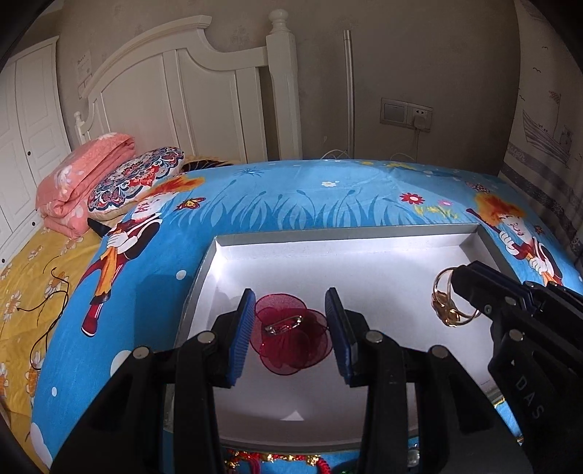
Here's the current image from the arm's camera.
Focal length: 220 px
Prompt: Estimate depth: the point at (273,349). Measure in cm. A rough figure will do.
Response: Depth: 11 cm.

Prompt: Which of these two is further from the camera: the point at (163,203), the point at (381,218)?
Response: That would be the point at (163,203).

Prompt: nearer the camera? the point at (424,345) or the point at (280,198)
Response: The point at (424,345), it seems.

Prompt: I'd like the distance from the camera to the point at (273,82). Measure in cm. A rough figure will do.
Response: Depth: 57 cm.

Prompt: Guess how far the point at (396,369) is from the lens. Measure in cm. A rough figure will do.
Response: Estimated at 6 cm.

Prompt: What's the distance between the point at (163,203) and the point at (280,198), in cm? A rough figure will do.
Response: Somewhere around 19 cm.

